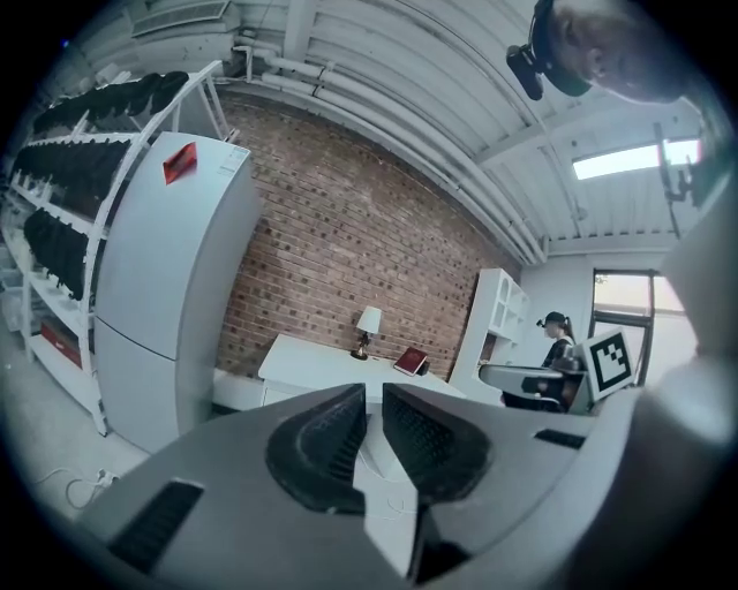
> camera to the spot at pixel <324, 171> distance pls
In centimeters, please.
113.5
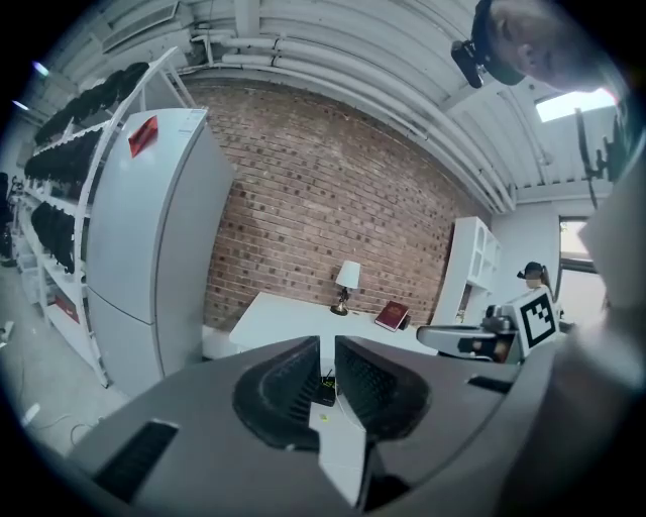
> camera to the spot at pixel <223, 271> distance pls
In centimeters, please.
95.4
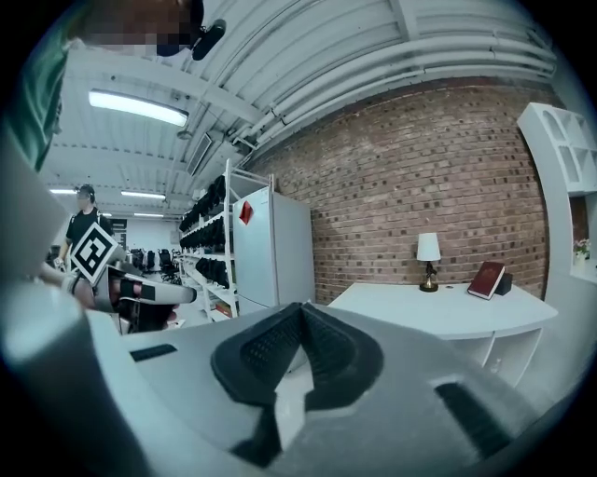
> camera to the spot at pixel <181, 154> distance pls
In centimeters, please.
200.9
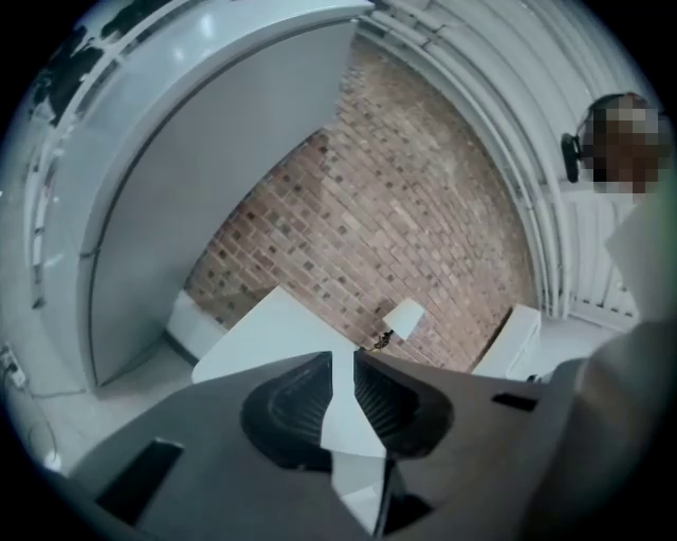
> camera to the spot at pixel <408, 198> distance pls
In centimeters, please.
77.9
